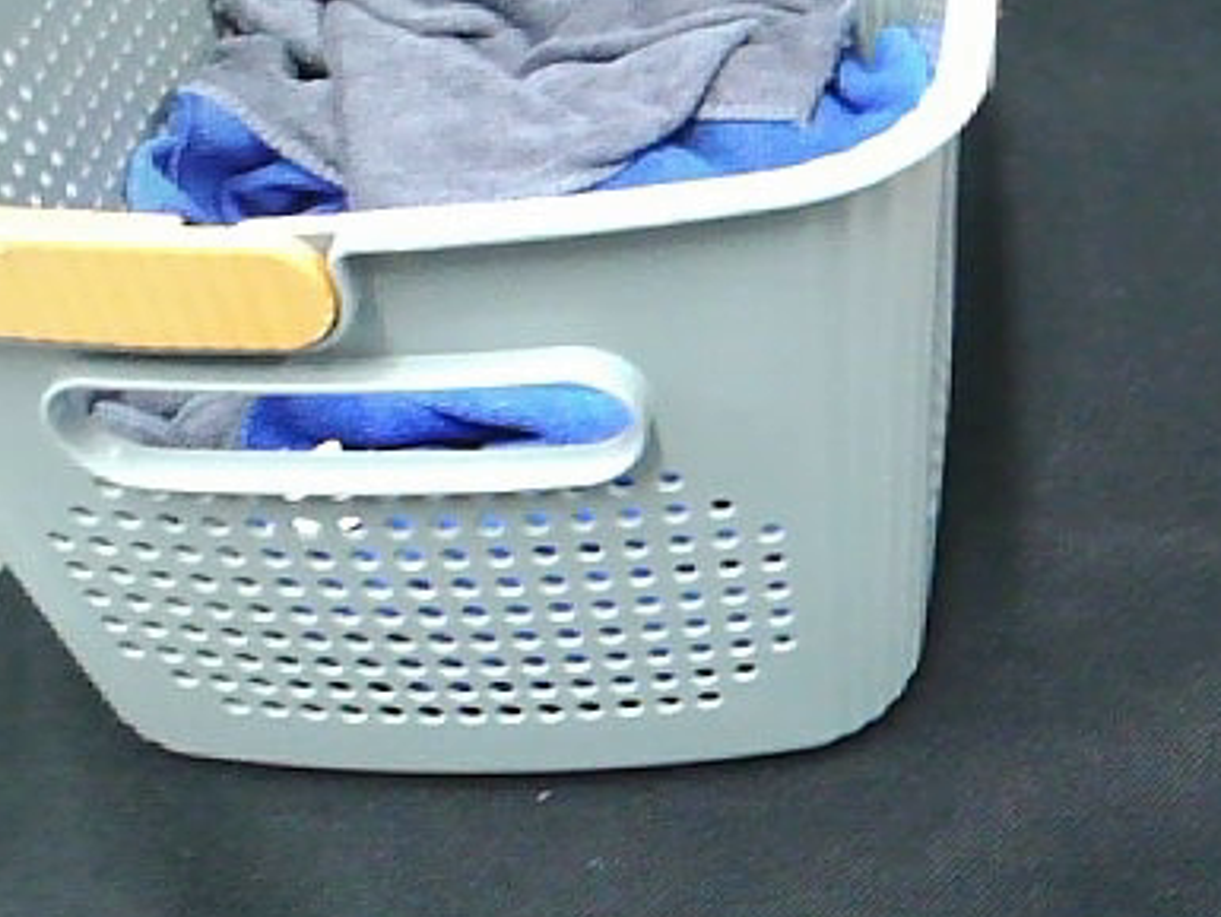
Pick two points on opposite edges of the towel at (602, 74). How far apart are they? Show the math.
True span ≈ 20.6 cm
Endpoints: (198, 74), (832, 74)
Apparent span = 832 − 198 = 634 px
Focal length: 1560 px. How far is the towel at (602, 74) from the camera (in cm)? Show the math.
Distance = focal length × true span / apparent span = 1560 × 20.6 / 634 = 50.7 cm
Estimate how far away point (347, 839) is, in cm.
42.1
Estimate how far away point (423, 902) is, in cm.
40.7
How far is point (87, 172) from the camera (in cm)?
45.9
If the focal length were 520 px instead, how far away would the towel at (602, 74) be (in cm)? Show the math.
Distance = focal length × true span / apparent span = 520 × 20.6 / 634 = 16.9 cm
